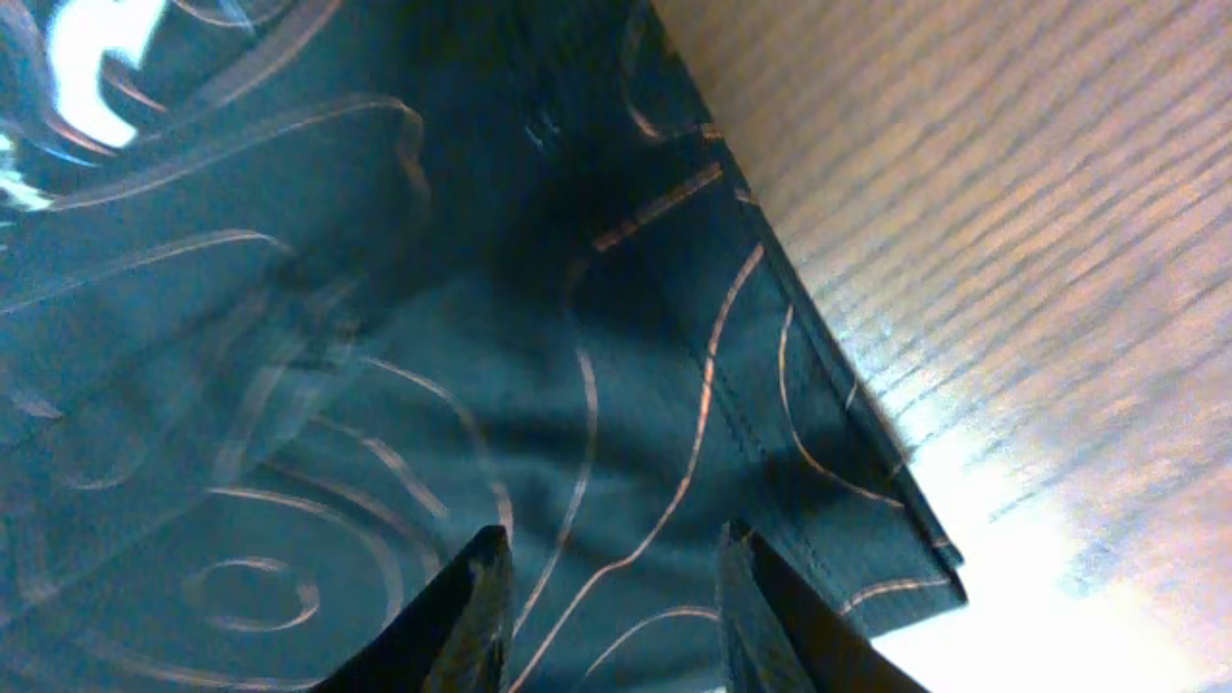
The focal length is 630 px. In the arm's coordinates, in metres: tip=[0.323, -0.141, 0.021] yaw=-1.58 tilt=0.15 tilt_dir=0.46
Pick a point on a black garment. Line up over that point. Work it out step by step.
Black garment: at (409, 314)
Spot straight below the gripper: (622, 467)
Offset right in the image: about -0.041 m
Offset up in the image: about 0.031 m
Image right, in the arm's axes = (cos(yaw), sin(yaw)) = (cos(-1.58), sin(-1.58)) = (-0.009, -1.000)
Image up, in the arm's axes = (-sin(yaw), cos(yaw)) = (1.000, -0.009)
Move = offset right * image right + offset up * image up = -0.041 * (-0.009, -1.000) + 0.031 * (1.000, -0.009) = (0.031, 0.041) m
New position = tip + move = (0.323, -0.141) + (0.031, 0.041) = (0.354, -0.100) m
Length of the move = sqrt(0.031^2 + 0.041^2) = 0.051 m
Lined up to begin with (within 0.02 m)? 0.051 >= 0.02, so no
